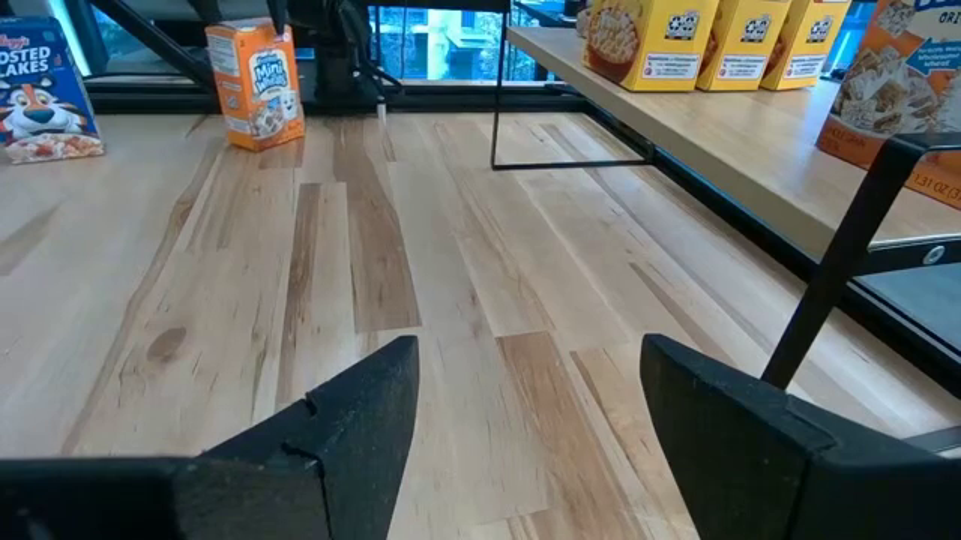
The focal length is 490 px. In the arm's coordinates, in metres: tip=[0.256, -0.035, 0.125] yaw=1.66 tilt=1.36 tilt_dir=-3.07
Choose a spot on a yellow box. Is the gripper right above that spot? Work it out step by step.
Yellow box: at (646, 32)
Going straight down, the gripper lands: below the image
Gap right in the image: about 0.072 m
Gap up in the image: about 0.215 m
Image right, in the arm's axes = (cos(yaw), sin(yaw)) = (cos(1.66), sin(1.66)) = (-0.089, 0.996)
Image up, in the arm's axes = (-sin(yaw), cos(yaw)) = (-0.996, -0.089)
Move = gap right * image right + gap up * image up = 0.072 * (-0.089, 0.996) + 0.215 * (-0.996, -0.089) = (-0.221, 0.053) m
Goal = tip + move = (0.256, -0.035) + (-0.221, 0.053) = (0.035, 0.018) m
Distance to move = sqrt((-0.221)^2 + 0.053^2) = 0.227 m
Lined up (within 0.02 m)? 0.227 >= 0.02, so no
